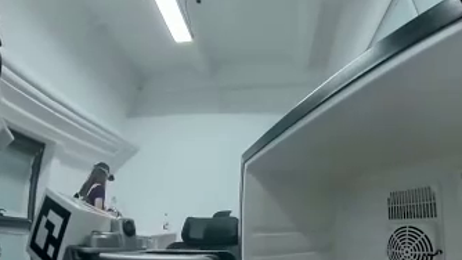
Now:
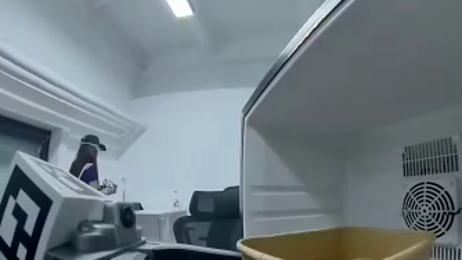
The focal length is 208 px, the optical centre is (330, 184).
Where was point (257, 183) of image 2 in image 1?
[256, 224]
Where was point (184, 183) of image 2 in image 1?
[175, 203]
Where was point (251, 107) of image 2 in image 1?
[251, 156]
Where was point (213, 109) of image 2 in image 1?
[207, 134]
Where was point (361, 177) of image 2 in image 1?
[351, 217]
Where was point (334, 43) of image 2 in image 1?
[328, 123]
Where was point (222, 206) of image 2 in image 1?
[211, 233]
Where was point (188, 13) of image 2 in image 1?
[188, 38]
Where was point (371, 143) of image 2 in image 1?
[360, 186]
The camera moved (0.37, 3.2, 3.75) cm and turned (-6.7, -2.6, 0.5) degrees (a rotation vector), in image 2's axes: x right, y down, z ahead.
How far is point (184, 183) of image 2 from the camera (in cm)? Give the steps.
In image 1: (175, 203)
Lens distortion: too large to triangulate
Depth by eye ~ 237.8 cm
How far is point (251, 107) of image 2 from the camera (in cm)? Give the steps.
In image 1: (251, 156)
Lens distortion: too large to triangulate
Depth by eye ~ 28.8 cm
